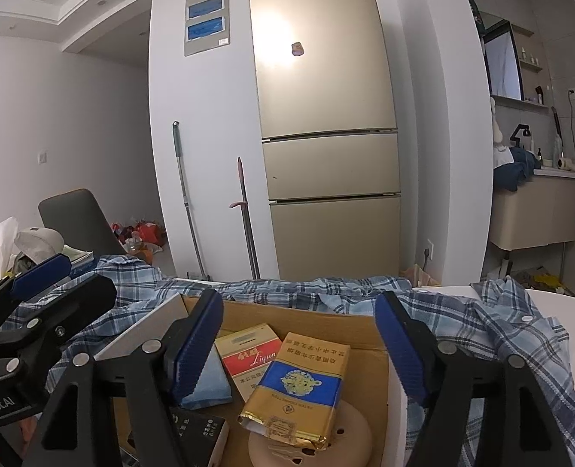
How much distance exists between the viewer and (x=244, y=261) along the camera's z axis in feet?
5.739

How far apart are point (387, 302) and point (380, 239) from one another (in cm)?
98.2

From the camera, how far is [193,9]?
1.228m

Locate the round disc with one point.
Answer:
[319,459]

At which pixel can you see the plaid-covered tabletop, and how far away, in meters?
(508, 324), 0.163 meters

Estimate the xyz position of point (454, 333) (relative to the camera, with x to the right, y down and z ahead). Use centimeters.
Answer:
(15.3, 9.4, 19.6)

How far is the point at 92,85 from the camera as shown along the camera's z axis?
6.612ft

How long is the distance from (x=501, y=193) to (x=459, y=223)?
291 mm

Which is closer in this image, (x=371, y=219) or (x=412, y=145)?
(x=371, y=219)

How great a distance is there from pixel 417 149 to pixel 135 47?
317.9 cm

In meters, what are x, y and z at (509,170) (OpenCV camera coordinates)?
(1.004, -0.279, 0.858)

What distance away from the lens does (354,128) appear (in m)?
0.905

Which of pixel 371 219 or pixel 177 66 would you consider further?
pixel 177 66

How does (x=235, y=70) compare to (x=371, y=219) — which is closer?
(x=371, y=219)

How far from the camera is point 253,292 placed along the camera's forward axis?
1.005 feet

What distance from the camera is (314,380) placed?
16.1cm

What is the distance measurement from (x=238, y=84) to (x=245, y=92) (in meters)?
0.073

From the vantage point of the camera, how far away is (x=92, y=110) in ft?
6.890

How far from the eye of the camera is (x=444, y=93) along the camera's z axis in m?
0.866
